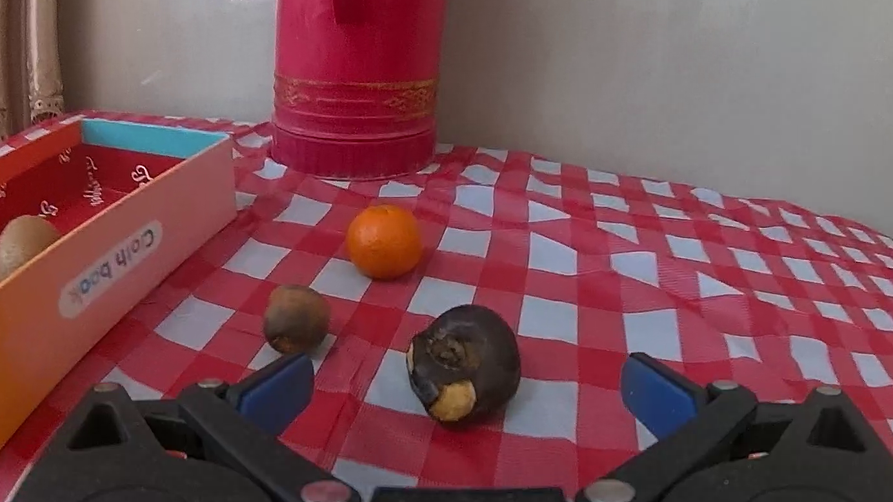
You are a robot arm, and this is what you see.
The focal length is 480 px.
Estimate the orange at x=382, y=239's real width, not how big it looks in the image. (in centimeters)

Best guess: 3.9 cm.

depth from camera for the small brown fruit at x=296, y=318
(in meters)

I'd say 0.183 m.

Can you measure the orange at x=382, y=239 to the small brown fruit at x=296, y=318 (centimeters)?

Around 7.3 cm, point to point.

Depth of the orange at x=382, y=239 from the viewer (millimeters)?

243 mm.

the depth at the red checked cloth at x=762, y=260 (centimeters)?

Maybe 32.6 cm.

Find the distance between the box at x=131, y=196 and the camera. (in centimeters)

18.4 cm, roughly.

